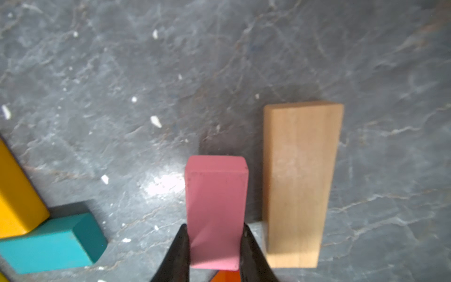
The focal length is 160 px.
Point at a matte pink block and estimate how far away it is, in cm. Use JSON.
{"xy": [216, 175], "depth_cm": 7.2}
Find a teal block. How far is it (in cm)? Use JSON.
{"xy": [66, 243], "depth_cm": 9.7}
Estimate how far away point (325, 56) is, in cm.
7.2
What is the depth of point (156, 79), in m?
0.079
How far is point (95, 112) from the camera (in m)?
0.086
